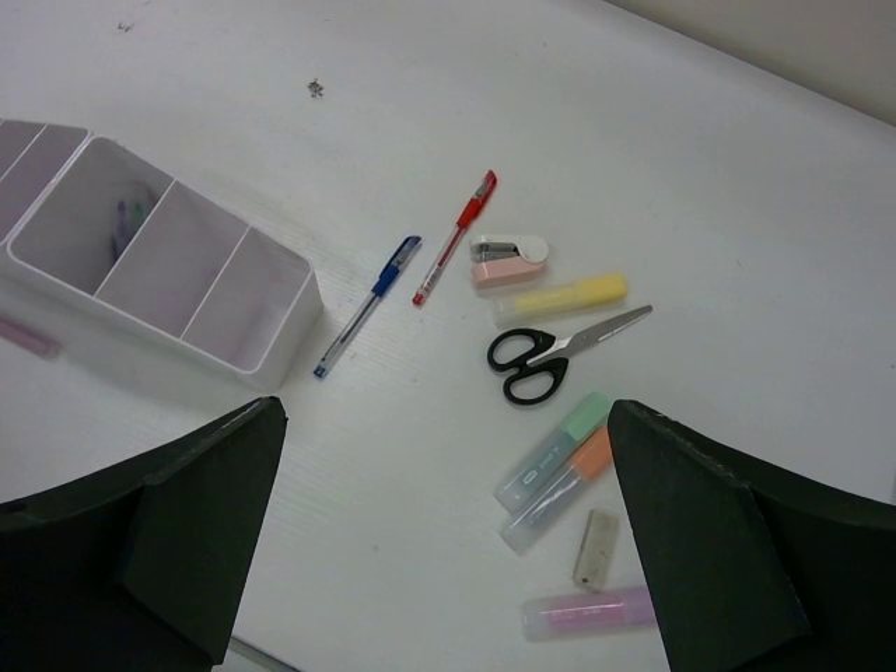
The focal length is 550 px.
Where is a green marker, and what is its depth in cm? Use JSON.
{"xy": [590, 416], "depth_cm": 43.3}
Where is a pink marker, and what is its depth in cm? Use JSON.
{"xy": [598, 612], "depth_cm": 39.7}
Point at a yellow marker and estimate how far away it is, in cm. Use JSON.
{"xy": [598, 290], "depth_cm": 46.8}
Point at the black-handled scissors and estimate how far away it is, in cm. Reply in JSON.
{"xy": [549, 356], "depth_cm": 45.7}
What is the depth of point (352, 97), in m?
0.528
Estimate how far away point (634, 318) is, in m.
0.479
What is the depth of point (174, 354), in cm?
43.6
